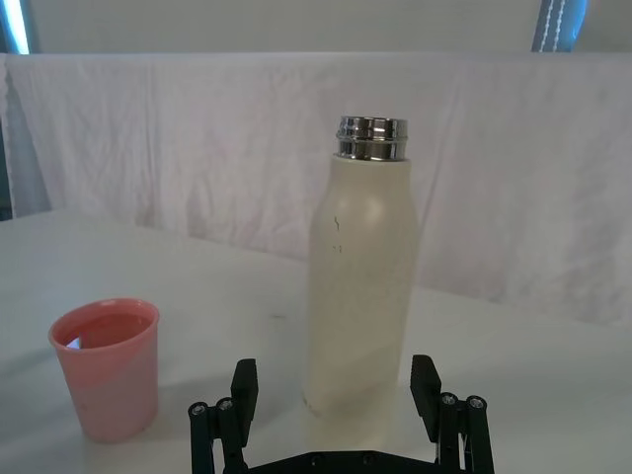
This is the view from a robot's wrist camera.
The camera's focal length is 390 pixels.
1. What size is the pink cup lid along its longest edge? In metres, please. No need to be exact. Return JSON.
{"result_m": 0.10}
